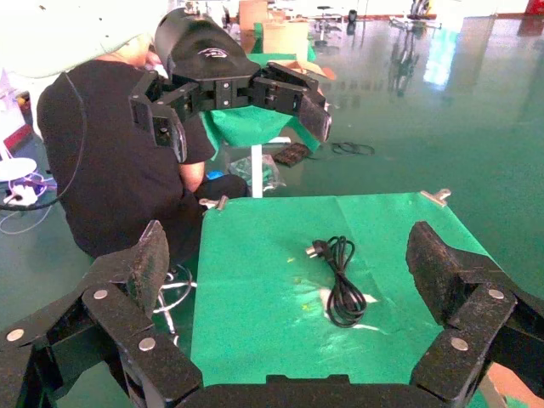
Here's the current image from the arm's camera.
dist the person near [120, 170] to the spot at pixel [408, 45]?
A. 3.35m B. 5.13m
A.

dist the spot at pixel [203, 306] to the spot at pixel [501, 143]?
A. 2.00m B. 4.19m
A.

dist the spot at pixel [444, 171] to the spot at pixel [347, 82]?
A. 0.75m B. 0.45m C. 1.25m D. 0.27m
C.

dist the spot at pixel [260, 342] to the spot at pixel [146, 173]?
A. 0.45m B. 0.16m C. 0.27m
A.

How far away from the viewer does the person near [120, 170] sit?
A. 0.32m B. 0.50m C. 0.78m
C.

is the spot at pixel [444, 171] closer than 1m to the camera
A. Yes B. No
B.

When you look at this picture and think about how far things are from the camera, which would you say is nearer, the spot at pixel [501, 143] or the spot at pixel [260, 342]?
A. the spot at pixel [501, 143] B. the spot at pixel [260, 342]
B.

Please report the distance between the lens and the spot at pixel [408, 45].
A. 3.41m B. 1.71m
A.

